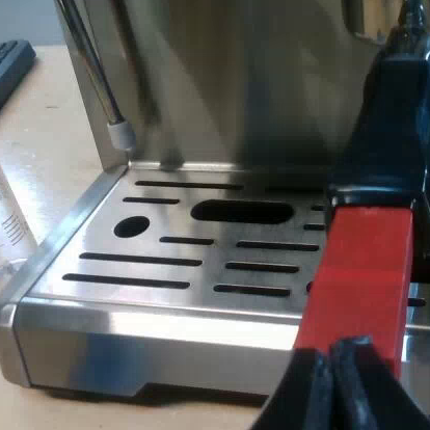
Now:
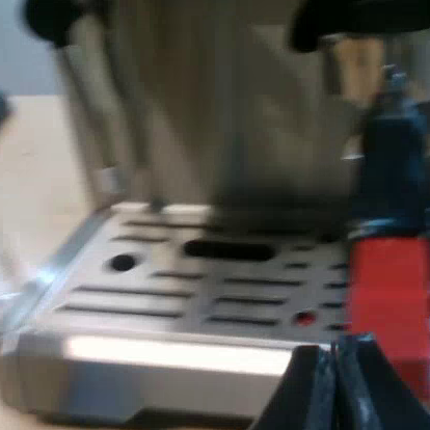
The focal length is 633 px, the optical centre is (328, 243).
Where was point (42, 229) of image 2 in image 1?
[62, 187]
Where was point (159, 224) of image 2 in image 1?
[173, 183]
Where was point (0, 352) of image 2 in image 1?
[6, 323]
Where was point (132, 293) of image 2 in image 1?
[140, 260]
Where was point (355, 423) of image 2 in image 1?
on the gripper
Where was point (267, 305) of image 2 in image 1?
[280, 273]
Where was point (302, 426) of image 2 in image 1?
on the gripper
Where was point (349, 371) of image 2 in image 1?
on the gripper
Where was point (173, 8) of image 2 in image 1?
out of view
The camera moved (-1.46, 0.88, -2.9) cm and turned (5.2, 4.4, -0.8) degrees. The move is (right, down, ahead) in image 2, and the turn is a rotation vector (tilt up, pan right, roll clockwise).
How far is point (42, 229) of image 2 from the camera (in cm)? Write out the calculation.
In image 1: (62, 187)
Lens distortion: small
With the camera's turn undone = (62, 187) rotated by (-5.2, -4.4, 0.8) degrees = (4, 239)
Parallax in x = 4 − 42 = -38 px
Pixels from centre = 4 − 328 = -324 px
Depth = (focal length × move right − pixels from centre × move ahead) / parallax = (633 × (-1.46) − (-324) × (-2.9)) / (-38) = (-924.18 − 939.6) / (-38) = -1863.78 / (-38) = 49.0 cm
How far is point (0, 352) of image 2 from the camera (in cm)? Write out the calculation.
In image 1: (6, 323)
Lens distortion: small
With the camera's turn undone = (6, 323) rotated by (-5.2, -4.4, 0.8) degrees = (-65, 382)
Parallax in x = -65 − 0 = -65 px
Pixels from centre = -65 − 328 = -393 px
Depth = (focal length × move right − pixels from centre × move ahead) / parallax = (633 × (-1.46) − (-393) × (-2.9)) / (-65) = (-924.18 − 1139.7) / (-65) = -2063.88 / (-65) = 31.8 cm
